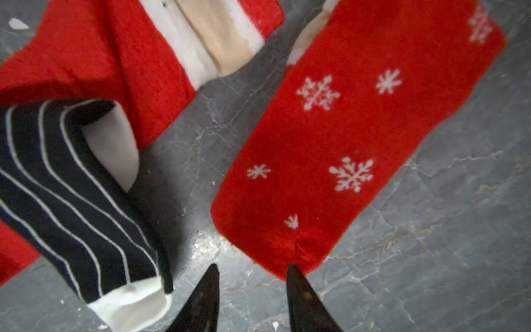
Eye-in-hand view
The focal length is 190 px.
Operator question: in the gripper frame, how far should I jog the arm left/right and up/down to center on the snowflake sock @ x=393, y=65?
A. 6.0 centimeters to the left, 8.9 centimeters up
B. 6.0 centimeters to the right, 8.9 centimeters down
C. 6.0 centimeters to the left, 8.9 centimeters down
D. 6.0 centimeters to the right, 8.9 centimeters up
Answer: D.
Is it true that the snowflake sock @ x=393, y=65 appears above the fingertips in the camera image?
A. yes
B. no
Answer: A.
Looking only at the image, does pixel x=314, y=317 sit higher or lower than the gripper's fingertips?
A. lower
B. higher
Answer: A.
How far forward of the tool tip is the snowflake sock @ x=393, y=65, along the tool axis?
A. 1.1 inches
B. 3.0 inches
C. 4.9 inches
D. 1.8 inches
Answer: A.
